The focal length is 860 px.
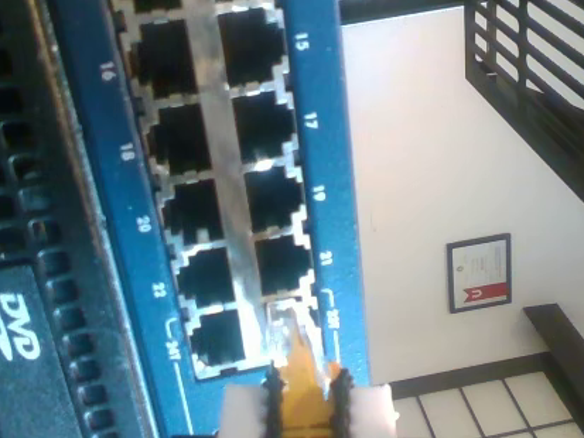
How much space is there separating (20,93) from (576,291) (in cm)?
482.9

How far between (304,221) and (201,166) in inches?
0.86

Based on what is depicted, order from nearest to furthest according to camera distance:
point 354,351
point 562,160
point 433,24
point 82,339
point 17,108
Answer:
1. point 17,108
2. point 82,339
3. point 354,351
4. point 562,160
5. point 433,24

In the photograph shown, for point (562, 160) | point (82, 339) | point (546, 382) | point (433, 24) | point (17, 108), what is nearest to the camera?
point (17, 108)

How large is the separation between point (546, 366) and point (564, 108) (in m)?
4.231

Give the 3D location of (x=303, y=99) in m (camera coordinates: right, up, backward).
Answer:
(0.002, 0.020, -0.144)

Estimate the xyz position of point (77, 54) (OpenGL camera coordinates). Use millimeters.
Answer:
(-33, 25, -133)

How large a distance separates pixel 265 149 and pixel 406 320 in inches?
176.32

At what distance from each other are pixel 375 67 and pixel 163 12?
141.78 inches

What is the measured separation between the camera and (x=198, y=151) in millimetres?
148

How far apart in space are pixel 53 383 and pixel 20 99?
5.1 cm

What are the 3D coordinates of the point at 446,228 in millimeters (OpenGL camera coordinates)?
(764, -46, -4249)

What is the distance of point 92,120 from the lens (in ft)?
0.457

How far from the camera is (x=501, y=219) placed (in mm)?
4292

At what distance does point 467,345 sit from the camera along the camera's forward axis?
185.82 inches

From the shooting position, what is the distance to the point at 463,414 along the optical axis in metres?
4.137

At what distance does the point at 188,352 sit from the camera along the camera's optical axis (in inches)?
6.51

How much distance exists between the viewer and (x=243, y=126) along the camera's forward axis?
0.477 ft

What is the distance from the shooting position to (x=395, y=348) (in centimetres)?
465.0

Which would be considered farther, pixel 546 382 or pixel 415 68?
pixel 546 382

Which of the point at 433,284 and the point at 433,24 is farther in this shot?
the point at 433,284

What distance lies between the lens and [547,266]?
4541 mm

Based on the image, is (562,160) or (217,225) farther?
(562,160)
